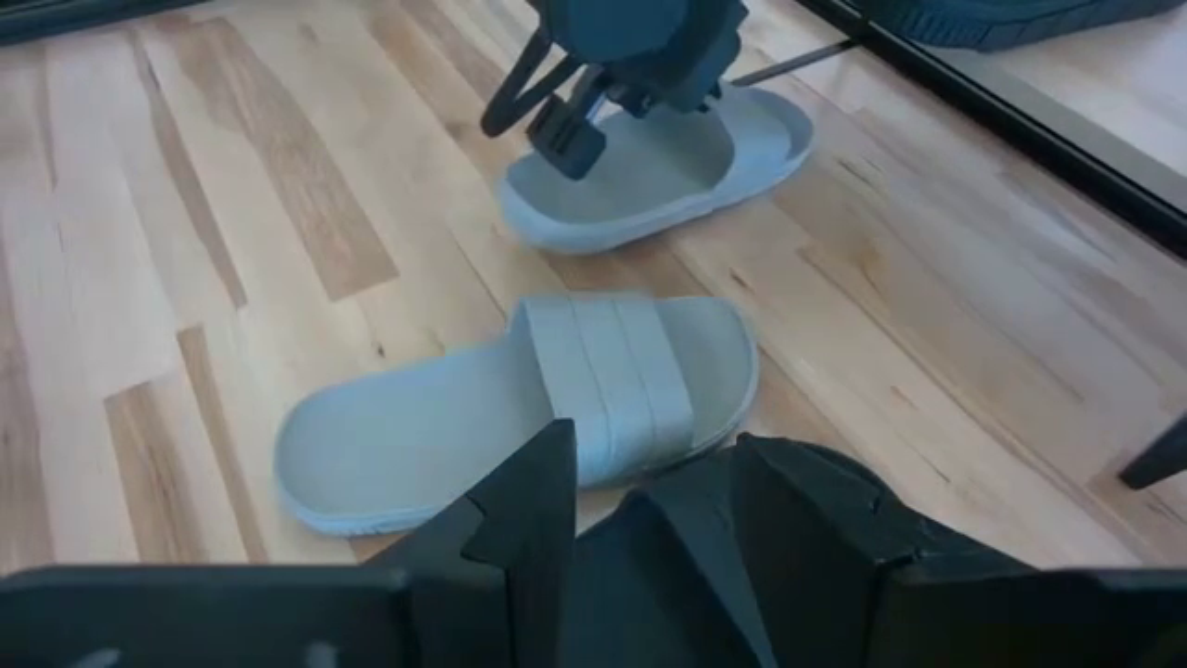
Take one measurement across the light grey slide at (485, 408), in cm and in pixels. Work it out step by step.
Real span ≈ 25.7 cm
Edges: (274, 457), (755, 347)
Span in pixels = √((755 - 274)² + (457 - 347)²) = 493 px
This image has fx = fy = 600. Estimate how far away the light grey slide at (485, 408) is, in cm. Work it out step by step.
Distance from the camera = focal length × real span / span in pixels = 600 × 25.7 / 493 = 31.3 cm
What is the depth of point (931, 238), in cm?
43.7
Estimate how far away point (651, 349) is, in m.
0.30
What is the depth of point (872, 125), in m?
0.51
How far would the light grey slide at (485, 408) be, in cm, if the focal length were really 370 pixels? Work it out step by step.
Distance from the camera = focal length × real span / span in pixels = 370 × 25.7 / 493 = 19.3 cm
